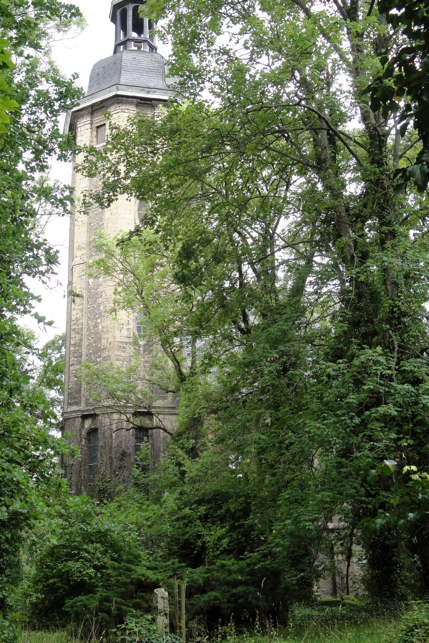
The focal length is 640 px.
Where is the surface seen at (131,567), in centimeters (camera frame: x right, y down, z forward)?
(-170, 501, 1311)

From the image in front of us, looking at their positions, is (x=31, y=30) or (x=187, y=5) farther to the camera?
(x=187, y=5)

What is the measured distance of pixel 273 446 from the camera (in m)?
12.1

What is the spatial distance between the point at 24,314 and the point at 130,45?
31769mm

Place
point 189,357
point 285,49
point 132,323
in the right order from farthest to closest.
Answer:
point 132,323
point 189,357
point 285,49

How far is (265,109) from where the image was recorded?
1133 cm

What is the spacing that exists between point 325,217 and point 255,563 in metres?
7.30

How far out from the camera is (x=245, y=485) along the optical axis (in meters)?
13.3

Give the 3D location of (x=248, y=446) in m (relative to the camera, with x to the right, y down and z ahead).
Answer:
(0.65, 2.37, 12.22)

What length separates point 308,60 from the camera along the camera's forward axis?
11.1m

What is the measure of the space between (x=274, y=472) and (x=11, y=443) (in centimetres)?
764

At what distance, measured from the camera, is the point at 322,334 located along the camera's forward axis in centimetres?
1245

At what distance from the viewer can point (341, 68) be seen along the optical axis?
13.4 meters

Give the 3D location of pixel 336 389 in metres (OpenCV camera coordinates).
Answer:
(1.97, 1.10, 10.35)

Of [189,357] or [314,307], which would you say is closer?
[314,307]

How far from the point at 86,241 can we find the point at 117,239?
1122 cm

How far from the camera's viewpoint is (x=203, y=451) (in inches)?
744

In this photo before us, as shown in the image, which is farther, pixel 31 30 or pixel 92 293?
pixel 92 293

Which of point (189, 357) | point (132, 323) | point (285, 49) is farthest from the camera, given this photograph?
point (132, 323)

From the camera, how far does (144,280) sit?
2178 centimetres

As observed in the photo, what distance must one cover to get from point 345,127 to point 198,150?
7050 mm

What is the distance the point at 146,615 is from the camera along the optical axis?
34.0 feet

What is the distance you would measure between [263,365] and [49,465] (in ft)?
23.6
